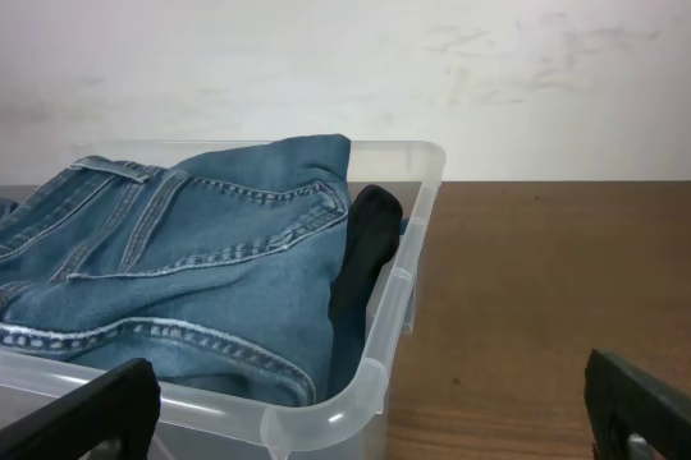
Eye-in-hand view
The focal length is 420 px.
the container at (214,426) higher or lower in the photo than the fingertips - lower
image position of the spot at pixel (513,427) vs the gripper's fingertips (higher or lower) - lower
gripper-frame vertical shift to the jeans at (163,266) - down: 5 cm
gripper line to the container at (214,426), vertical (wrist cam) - down: 4 cm
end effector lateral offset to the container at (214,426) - left: 5 cm
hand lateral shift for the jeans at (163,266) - left: 11 cm
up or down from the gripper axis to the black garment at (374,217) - down
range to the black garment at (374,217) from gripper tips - 19 cm
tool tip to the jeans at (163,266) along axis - 13 cm
